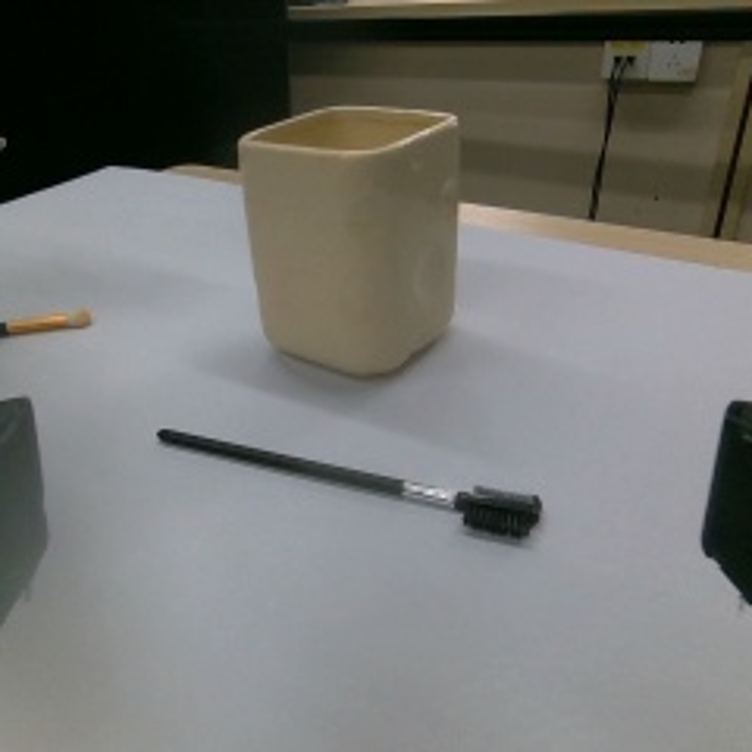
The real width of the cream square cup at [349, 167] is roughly ten centimetres.
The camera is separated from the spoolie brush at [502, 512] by twenty-four centimetres.
